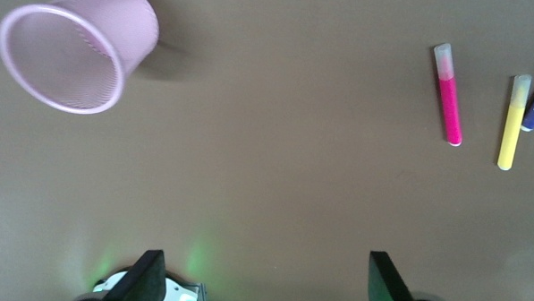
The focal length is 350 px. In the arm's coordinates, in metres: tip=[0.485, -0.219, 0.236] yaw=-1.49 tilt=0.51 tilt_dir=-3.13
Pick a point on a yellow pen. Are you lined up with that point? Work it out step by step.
Yellow pen: at (521, 84)
Spot straight below the gripper: (286, 70)
Error right in the image ≈ 0.246 m
Error up in the image ≈ -0.012 m
Image right, in the arm's axes = (cos(yaw), sin(yaw)) = (cos(-1.49), sin(-1.49)) = (0.081, -0.997)
Image up, in the arm's axes = (-sin(yaw), cos(yaw)) = (0.997, 0.081)
Move = error right · image right + error up · image up = 0.246 · (0.081, -0.997) + (-0.012) · (0.997, 0.081) = (0.008, -0.246) m
Goal = tip + move = (0.485, -0.219) + (0.008, -0.246) = (0.493, -0.465) m
Distance to move = √(0.008² + (-0.246)²) = 0.246 m
Lined up (within 0.02 m)? 0.246 ≥ 0.02, so no
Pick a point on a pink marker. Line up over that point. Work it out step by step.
Pink marker: at (444, 59)
Spot straight below the gripper: (286, 70)
Error right in the image ≈ 0.159 m
Error up in the image ≈ 0.015 m
Image right, in the arm's axes = (cos(yaw), sin(yaw)) = (cos(-1.49), sin(-1.49)) = (0.081, -0.997)
Image up, in the arm's axes = (-sin(yaw), cos(yaw)) = (0.997, 0.081)
Move = error right · image right + error up · image up = 0.159 · (0.081, -0.997) + 0.015 · (0.997, 0.081) = (0.028, -0.157) m
Goal = tip + move = (0.485, -0.219) + (0.028, -0.157) = (0.513, -0.376) m
Distance to move = √(0.028² + (-0.157)²) = 0.159 m
Lined up before the move (within 0.02 m)? 0.159 ≥ 0.02, so no
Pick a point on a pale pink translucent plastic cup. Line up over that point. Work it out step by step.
Pale pink translucent plastic cup: at (72, 48)
Spot straight below the gripper: (286, 70)
Error right in the image ≈ -0.199 m
Error up in the image ≈ 0.038 m
Image right, in the arm's axes = (cos(yaw), sin(yaw)) = (cos(-1.49), sin(-1.49)) = (0.081, -0.997)
Image up, in the arm's axes = (-sin(yaw), cos(yaw)) = (0.997, 0.081)
Move = error right · image right + error up · image up = -0.199 · (0.081, -0.997) + 0.038 · (0.997, 0.081) = (0.022, 0.201) m
Goal = tip + move = (0.485, -0.219) + (0.022, 0.201) = (0.507, -0.018) m
Distance to move = √(0.022² + 0.201²) = 0.202 m
Lined up before the move (within 0.02 m)? 0.202 ≥ 0.02, so no
